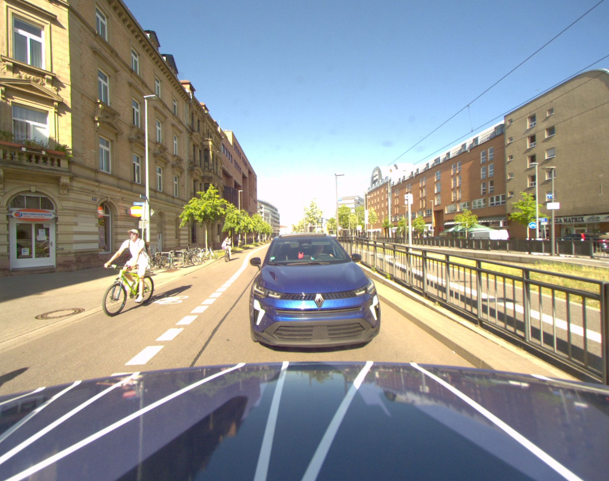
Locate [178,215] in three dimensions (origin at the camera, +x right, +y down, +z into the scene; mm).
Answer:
(-11801, -2343, 22132)

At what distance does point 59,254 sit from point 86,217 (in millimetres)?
2172

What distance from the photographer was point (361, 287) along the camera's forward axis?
3403 millimetres

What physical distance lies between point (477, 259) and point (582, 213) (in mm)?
26045

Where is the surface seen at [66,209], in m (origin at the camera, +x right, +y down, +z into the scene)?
(-11.27, -1.46, 10.86)

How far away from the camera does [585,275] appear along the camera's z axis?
33.0 feet

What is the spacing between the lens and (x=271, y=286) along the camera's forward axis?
3360mm

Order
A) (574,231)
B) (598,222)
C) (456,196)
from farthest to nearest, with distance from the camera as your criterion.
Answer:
(456,196)
(574,231)
(598,222)

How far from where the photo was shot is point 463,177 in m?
51.2

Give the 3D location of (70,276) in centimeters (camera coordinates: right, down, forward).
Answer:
(-1062, 163, 1046)

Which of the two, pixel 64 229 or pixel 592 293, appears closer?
pixel 592 293

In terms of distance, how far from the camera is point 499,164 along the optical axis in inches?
1687

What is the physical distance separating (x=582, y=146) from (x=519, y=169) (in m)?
7.90

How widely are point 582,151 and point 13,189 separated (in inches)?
1936

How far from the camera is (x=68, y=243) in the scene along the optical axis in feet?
35.8

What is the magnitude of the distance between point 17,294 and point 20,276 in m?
3.59

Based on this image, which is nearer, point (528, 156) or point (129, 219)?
point (129, 219)

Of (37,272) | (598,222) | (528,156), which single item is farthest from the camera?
(528,156)

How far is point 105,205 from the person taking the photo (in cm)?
1359

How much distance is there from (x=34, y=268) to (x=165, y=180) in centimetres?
1141

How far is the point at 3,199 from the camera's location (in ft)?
30.4

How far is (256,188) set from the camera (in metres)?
75.1
